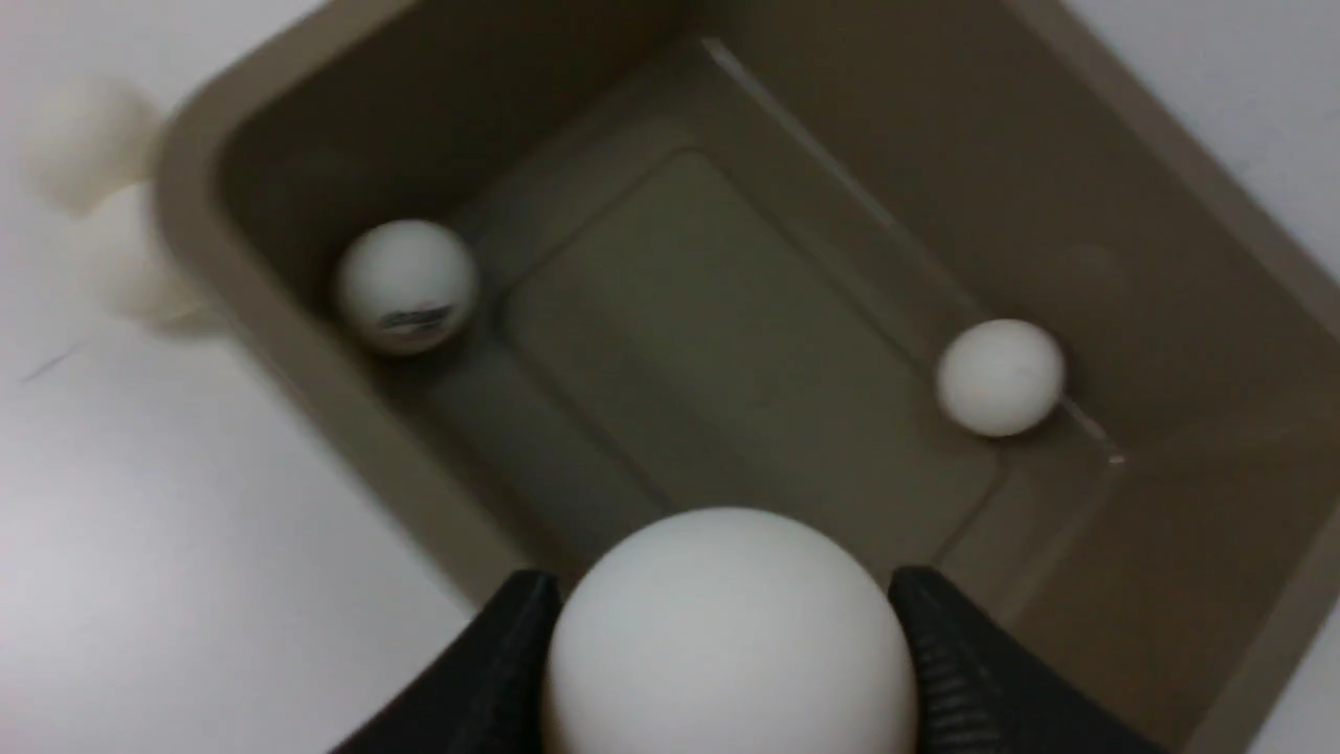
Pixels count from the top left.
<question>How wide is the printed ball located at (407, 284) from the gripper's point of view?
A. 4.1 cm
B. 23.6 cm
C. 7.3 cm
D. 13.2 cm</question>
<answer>A.</answer>
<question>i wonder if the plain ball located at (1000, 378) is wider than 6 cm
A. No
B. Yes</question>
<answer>A.</answer>
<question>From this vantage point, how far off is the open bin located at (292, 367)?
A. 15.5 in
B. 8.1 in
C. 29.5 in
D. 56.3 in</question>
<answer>B.</answer>
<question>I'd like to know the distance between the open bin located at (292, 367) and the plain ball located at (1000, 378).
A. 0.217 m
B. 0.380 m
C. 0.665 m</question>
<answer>A.</answer>
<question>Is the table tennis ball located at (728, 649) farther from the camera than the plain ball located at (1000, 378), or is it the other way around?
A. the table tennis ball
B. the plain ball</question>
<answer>B.</answer>
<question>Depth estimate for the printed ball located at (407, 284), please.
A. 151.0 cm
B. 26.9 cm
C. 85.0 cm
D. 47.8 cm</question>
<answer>B.</answer>
